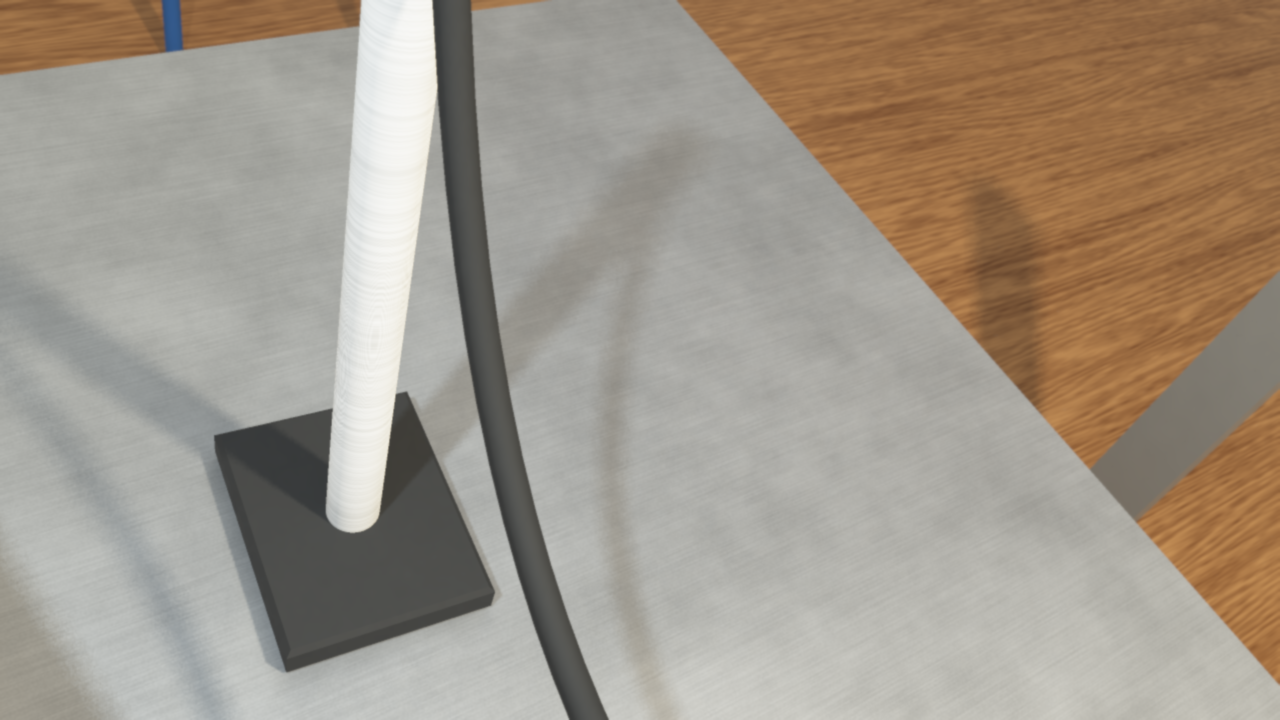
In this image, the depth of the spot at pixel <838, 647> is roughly 468 mm.
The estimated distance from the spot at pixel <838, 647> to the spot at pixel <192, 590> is 250 mm.
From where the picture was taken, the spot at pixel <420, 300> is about 531 mm away.
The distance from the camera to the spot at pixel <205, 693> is 397 mm.
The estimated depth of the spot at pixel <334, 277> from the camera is 527 mm.
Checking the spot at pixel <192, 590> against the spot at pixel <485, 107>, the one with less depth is the spot at pixel <192, 590>.
